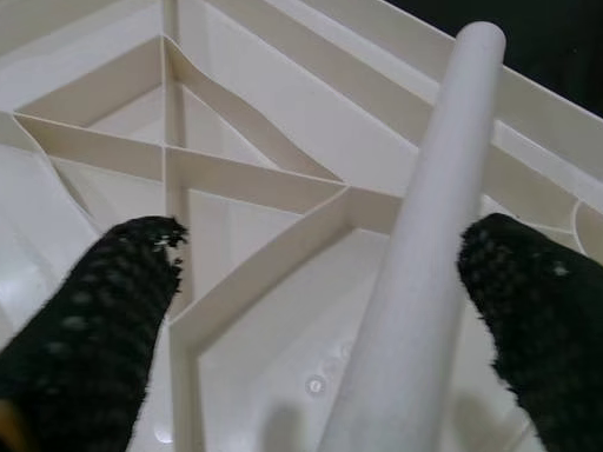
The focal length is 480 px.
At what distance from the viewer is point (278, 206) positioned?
0.726 feet

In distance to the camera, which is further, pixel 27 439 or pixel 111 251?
pixel 111 251

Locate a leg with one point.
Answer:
(418, 239)

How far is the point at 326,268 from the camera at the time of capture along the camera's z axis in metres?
0.206

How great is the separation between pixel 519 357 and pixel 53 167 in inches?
8.95

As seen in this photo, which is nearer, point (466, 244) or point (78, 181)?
point (466, 244)

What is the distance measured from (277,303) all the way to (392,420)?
93 millimetres

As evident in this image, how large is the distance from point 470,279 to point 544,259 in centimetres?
1.8

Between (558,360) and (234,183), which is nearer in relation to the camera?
(558,360)

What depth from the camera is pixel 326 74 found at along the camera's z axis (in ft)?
0.846

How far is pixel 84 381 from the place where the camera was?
0.061 meters

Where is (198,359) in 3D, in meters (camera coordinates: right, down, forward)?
(-0.041, 0.053, 0.189)

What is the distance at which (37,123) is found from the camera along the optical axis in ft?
0.744

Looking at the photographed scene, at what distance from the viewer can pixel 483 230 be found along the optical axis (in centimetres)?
9.2

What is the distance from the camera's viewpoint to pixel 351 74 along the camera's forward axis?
9.79 inches

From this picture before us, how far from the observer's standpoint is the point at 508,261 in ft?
0.273

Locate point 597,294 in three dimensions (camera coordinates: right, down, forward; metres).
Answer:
(0.042, 0.010, 0.069)

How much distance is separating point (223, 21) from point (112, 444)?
0.910ft
